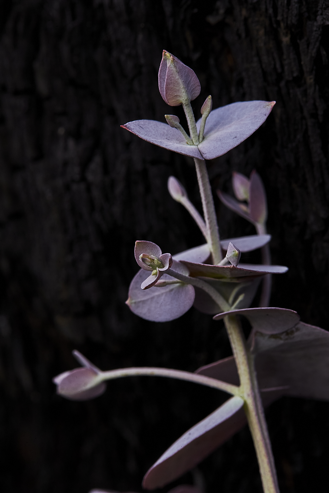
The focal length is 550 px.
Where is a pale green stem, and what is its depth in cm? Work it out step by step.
Location: (170, 374)
Edge pixels: (102, 372), (238, 387)
Size in the image = sqrt((238 - 102)^2 + (387 - 372)^2) = 137 px
Real size ≈ 4.4 cm
Distance = focal length * real size / size in the image = 550 * 4.4 / 137 = 17.7 cm
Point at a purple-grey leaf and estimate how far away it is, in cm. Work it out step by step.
Location: (231, 270)
Edge pixels: (181, 262), (286, 270)
Size in the image = sqrt((286 - 181)^2 + (270 - 262)^2) = 105 px
Real size ≈ 3.1 cm
Distance = focal length * real size / size in the image = 550 * 3.1 / 105 = 16.2 cm
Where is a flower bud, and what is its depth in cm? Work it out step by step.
Location: (177, 81)
Edge pixels: (163, 50), (187, 103)
Size in the image = sqrt((187 - 163)^2 + (103 - 50)^2) = 58 px
Real size ≈ 1.6 cm
Distance = focal length * real size / size in the image = 550 * 1.6 / 58 = 15.2 cm
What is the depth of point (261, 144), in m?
0.21
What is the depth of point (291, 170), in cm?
20.8
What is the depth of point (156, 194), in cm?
24.0
